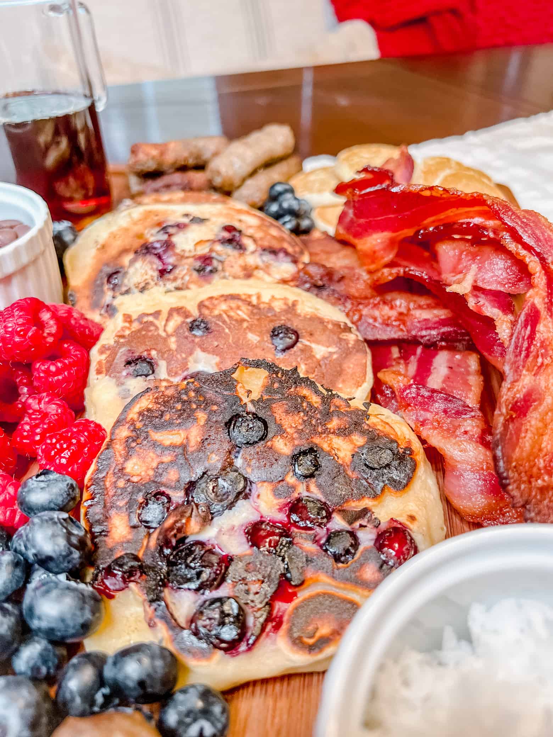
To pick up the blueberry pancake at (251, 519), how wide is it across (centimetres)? around 8.8 centimeters
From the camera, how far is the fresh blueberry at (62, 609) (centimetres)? around 17.0 centimeters
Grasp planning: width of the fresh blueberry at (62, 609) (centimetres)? around 1.8 centimeters
